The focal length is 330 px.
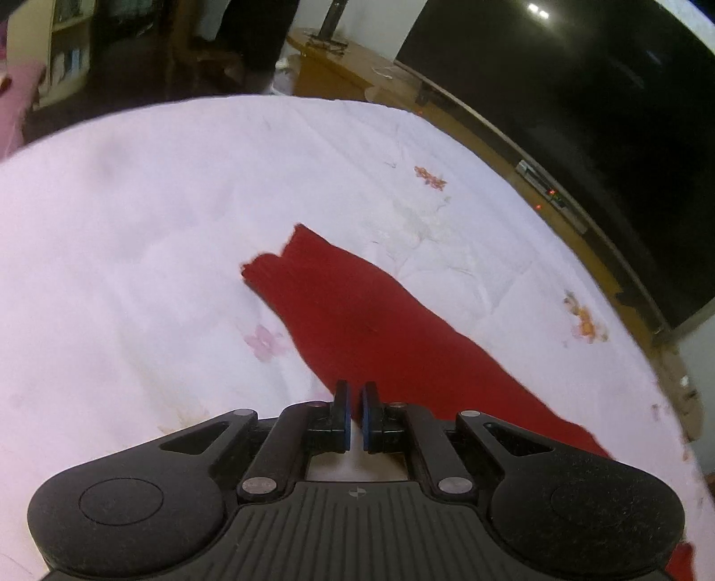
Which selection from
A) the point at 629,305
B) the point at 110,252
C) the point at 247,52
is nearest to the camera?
the point at 110,252

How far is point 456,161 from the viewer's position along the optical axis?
394 millimetres

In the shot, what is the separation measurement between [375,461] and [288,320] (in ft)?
0.275

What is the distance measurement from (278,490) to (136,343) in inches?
4.51

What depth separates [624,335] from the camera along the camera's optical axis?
380 millimetres

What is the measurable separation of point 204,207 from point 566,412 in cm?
31.5

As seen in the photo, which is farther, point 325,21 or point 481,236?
point 325,21

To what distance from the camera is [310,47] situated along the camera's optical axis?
89.5 centimetres

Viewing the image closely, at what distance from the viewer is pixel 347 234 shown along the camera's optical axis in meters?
0.228

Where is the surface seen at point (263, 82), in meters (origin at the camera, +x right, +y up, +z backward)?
(-0.491, 1.167, -1.408)

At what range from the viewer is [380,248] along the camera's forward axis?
0.235m

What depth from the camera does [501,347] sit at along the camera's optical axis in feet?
0.780

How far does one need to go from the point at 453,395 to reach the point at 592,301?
1.082 feet

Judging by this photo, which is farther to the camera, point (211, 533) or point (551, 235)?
point (551, 235)

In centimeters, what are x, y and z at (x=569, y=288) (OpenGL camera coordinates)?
(26.1, 2.3, -35.5)

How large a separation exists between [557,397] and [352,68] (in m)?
1.066

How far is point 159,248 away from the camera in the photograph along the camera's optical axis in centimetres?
16.0

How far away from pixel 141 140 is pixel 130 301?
5.79 inches

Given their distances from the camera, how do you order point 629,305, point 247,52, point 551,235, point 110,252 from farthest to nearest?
1. point 247,52
2. point 629,305
3. point 551,235
4. point 110,252

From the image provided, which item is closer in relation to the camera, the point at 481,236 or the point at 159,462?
the point at 159,462

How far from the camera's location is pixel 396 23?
1015mm

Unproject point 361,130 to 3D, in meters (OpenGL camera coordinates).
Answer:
(0.004, 0.191, -0.328)

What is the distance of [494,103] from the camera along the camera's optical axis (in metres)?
0.764
